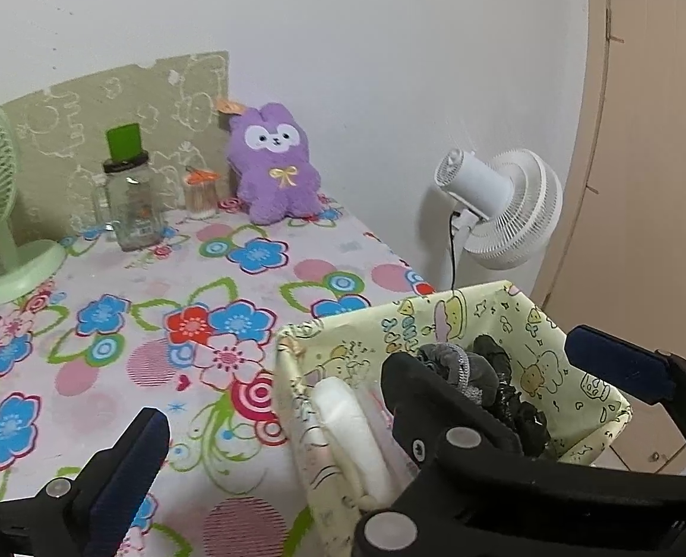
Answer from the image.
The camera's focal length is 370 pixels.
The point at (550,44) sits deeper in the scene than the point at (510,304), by 49.8 centimeters.
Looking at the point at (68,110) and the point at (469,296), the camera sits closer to the point at (469,296).
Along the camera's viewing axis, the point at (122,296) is 39.4 centimeters out.
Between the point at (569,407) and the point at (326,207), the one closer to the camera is the point at (569,407).
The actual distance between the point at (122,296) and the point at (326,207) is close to 36.7 centimeters.
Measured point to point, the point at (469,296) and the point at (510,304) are 4.1 centimeters apart.
